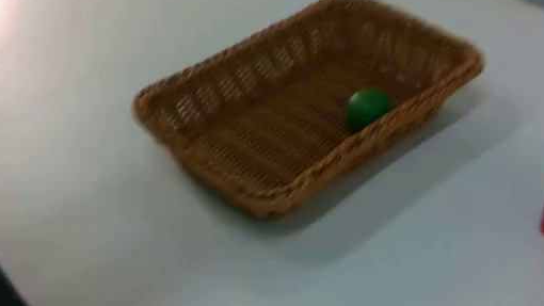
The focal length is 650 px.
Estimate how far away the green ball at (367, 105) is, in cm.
57.9
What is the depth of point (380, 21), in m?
0.674
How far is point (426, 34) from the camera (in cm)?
63.9
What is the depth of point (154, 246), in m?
0.543
